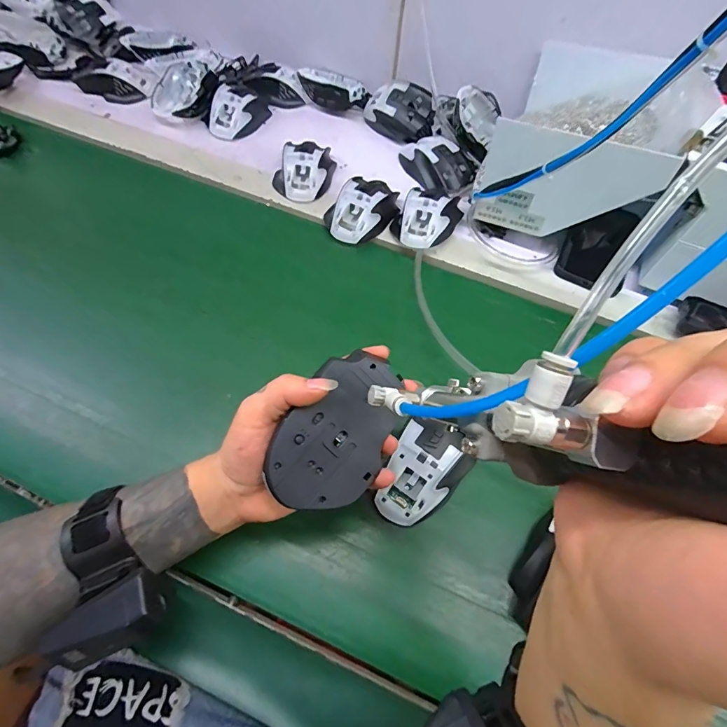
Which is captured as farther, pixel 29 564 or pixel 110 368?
pixel 110 368

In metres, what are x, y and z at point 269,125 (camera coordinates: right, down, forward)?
(-0.146, -0.371, 0.645)

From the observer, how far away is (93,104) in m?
0.65

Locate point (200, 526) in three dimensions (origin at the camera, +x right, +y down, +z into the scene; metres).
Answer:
(-0.113, 0.113, 0.289)

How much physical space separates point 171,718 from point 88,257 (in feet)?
1.63

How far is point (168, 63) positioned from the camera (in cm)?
66.0

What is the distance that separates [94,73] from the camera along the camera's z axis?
622mm

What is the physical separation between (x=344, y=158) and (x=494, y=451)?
0.58m

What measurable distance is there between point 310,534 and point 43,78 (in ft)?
2.77

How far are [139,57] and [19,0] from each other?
23.7 cm

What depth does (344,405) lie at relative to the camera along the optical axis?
11.21 inches

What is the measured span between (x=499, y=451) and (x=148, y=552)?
25.5 cm

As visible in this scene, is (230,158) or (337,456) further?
(230,158)

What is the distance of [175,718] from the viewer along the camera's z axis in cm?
38.2

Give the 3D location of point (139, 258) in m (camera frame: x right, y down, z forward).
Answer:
(-0.270, -0.127, 0.499)

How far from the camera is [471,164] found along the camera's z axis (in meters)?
0.59

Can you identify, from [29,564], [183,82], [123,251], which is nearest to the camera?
[29,564]

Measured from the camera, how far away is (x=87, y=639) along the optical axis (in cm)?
24.0

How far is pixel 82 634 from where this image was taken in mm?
242

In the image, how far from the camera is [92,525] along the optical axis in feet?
0.88

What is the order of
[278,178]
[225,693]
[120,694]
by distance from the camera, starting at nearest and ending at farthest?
[225,693] → [120,694] → [278,178]

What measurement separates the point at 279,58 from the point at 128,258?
61.6 cm
